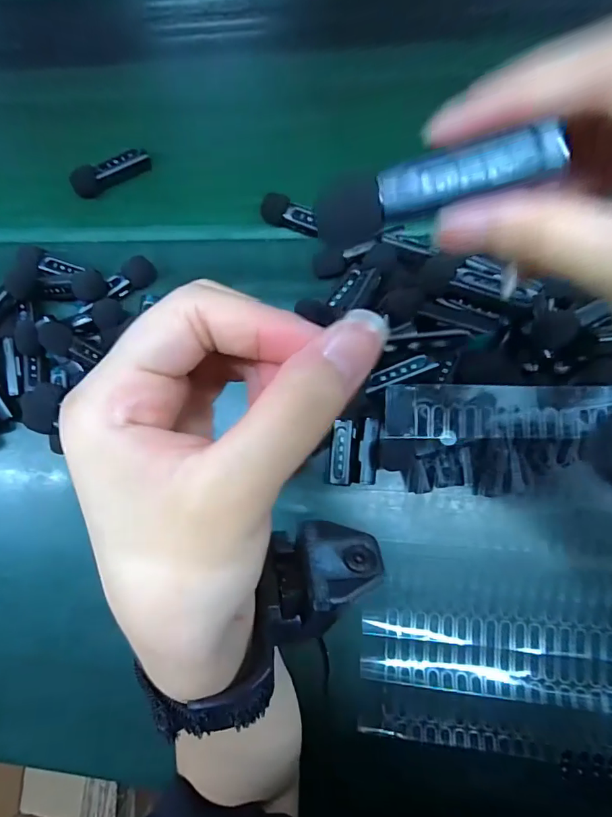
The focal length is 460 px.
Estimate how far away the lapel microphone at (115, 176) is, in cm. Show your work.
Edge pixels: (73, 190), (148, 153)
True span across the view ≈ 6.6 cm
Span in the image = √((148 − 73)² + (190 − 153)²) = 84 px
Distance = focal length × true span / span in the image = 460 × 6.6 / 84 = 36.1 cm
